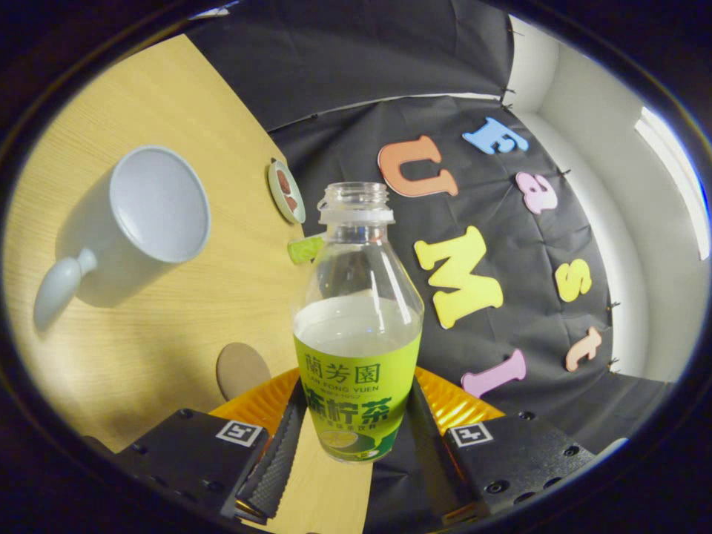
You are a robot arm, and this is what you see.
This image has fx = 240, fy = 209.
how far is the point at (366, 437) from the point at (401, 443) in real life
No need to be exact. Use a full sentence. The Euclidean distance from the point at (401, 443) to the point at (366, 437) measures 85 cm.
Measure the point at (400, 354) to the point at (383, 134), straight line. No need to be exact. Use a full sentence. The segment joining the point at (400, 354) and the point at (383, 134) has a length of 103 cm.
Could you work out the distance between the point at (533, 372) and the point at (293, 246)? No need to be exact. Use a full sentence. From the point at (533, 372) to the point at (293, 246) it is 104 cm.
Please report the distance between the lens and the point at (400, 354). No need to be exact. Use a full sentence. The distance between the lens and the point at (400, 354) is 9 cm.
